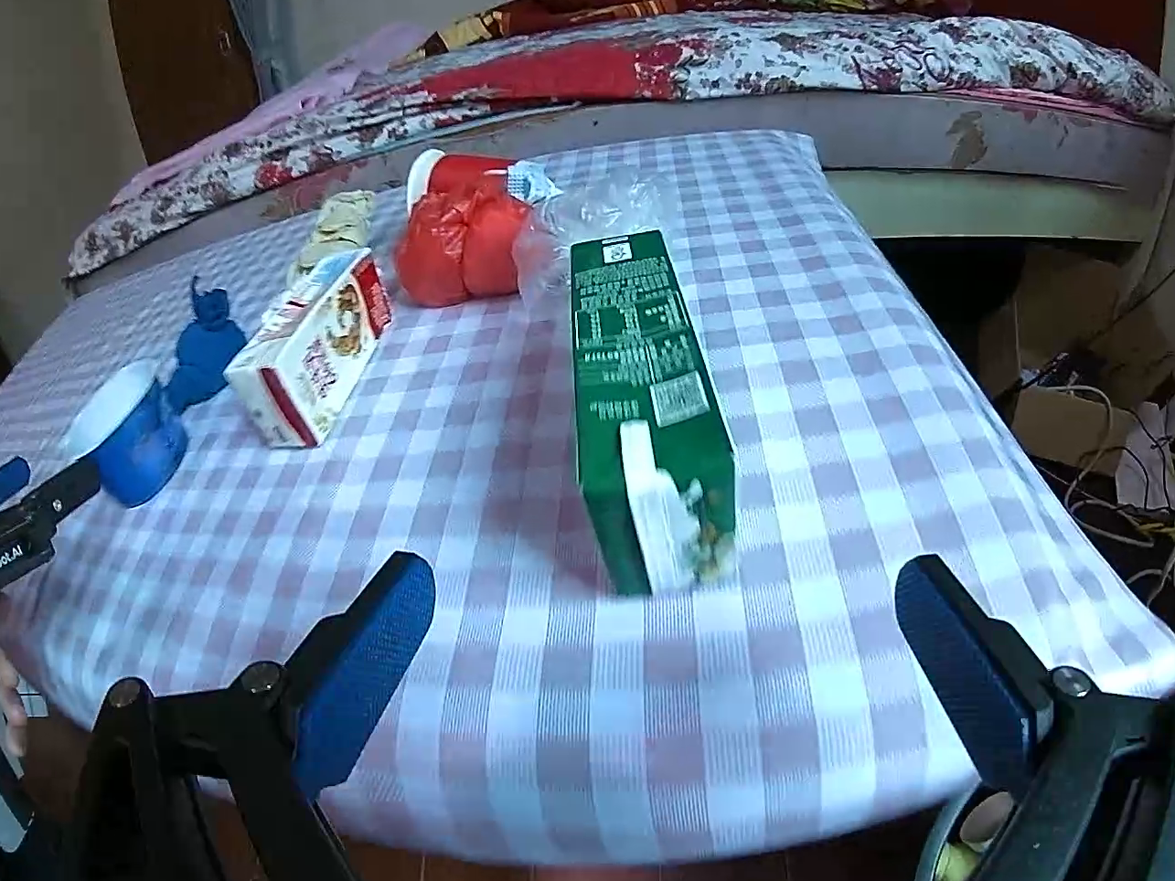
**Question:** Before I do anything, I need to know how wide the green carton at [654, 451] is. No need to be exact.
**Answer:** 4 cm

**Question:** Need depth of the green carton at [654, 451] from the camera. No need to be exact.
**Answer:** 13 cm

